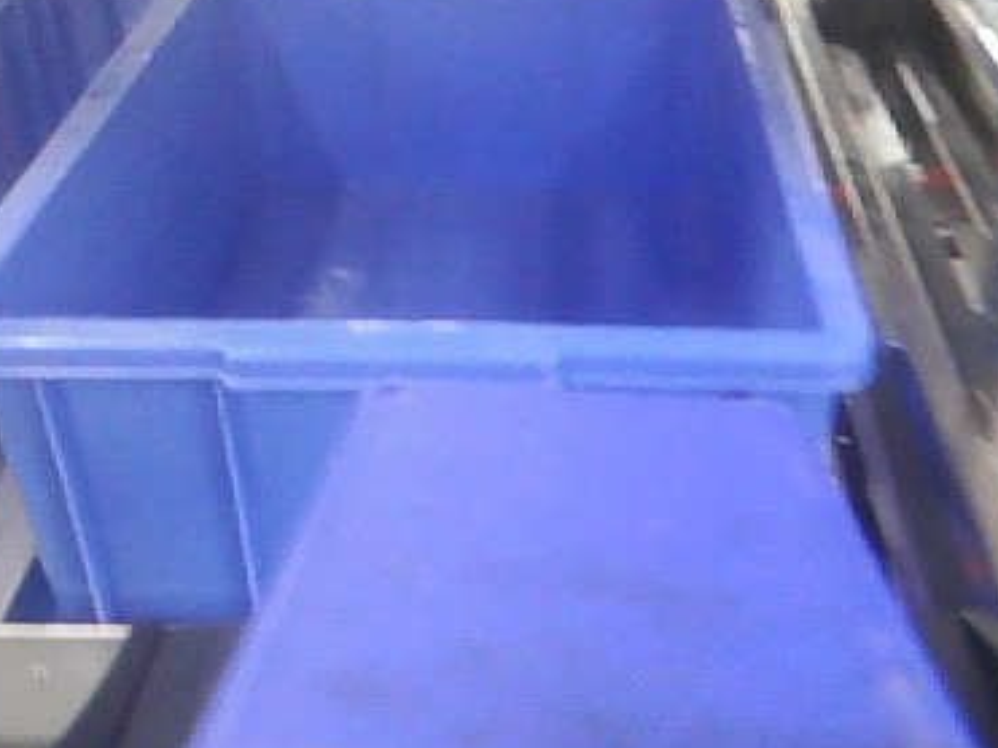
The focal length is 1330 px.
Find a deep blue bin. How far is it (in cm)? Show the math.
Location: (582, 741)
Opposite edges: (211, 710), (950, 710)
Apparent size = 950 - 211 = 739 px
True size ≈ 4.1 cm
Depth = focal length × true size / apparent size = 1330 × 4.1 / 739 = 7.4 cm
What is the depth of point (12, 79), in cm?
82.7
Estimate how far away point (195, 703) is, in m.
0.097
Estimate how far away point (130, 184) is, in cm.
69.3
